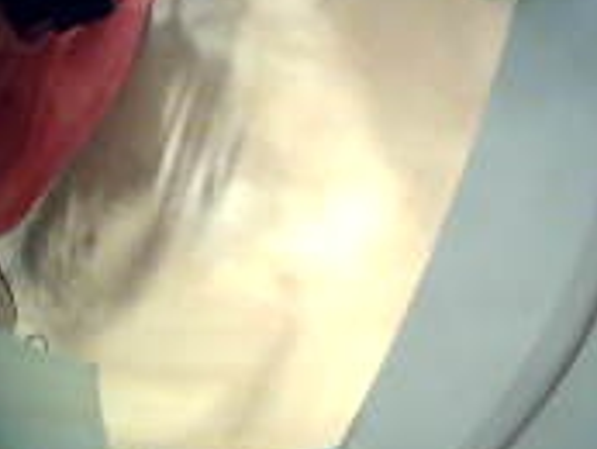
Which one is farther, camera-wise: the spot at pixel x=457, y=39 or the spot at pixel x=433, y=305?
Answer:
the spot at pixel x=433, y=305
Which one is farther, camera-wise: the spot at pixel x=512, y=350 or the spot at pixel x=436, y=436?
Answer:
the spot at pixel x=436, y=436
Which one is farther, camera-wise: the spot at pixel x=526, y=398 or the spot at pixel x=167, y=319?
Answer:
the spot at pixel x=526, y=398
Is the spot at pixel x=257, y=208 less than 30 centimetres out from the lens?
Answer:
yes
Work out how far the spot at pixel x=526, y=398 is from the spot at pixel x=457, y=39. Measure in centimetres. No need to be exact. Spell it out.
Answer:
seventy-three centimetres
